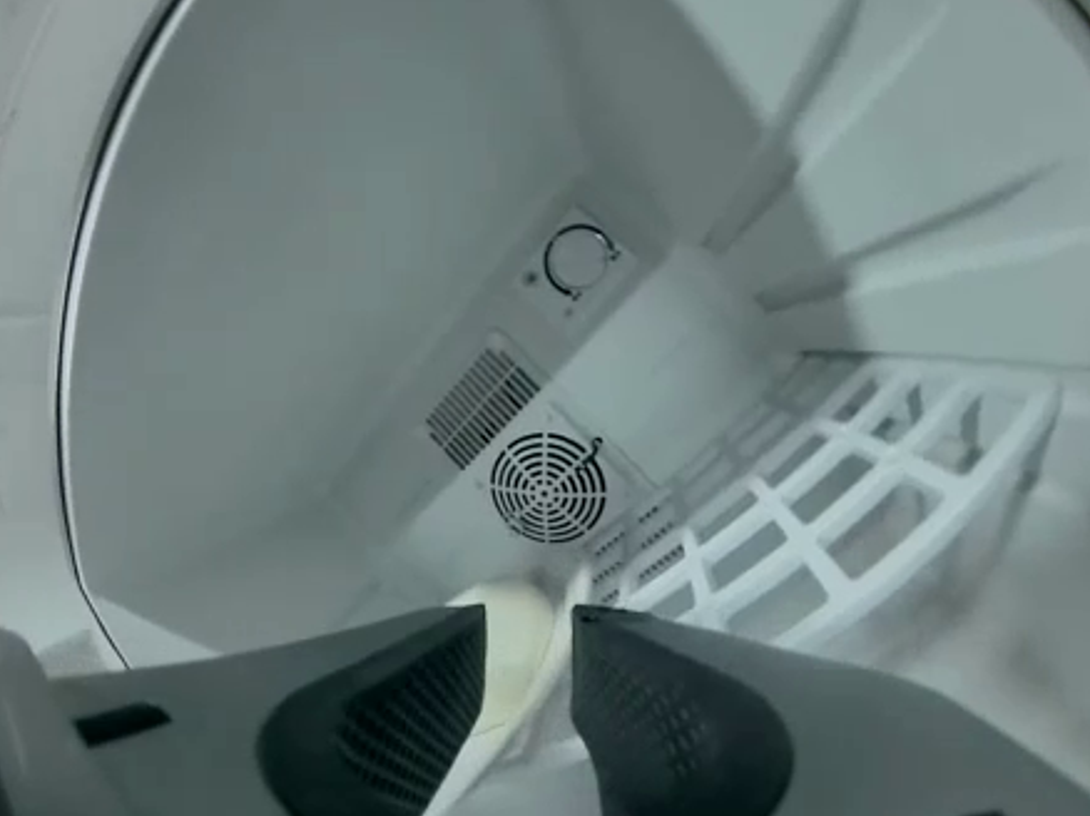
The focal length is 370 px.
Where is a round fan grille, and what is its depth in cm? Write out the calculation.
Pixel: (551, 491)
Opposite edges: (491, 488), (605, 488)
Size in the image = 605 - 491 = 114 px
Actual size ≈ 7.8 cm
Distance from the camera = focal length * actual size / size in the image = 370 * 7.8 / 114 = 25.3 cm
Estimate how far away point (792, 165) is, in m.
0.08
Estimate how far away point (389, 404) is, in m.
0.27
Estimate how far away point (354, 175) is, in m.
0.10
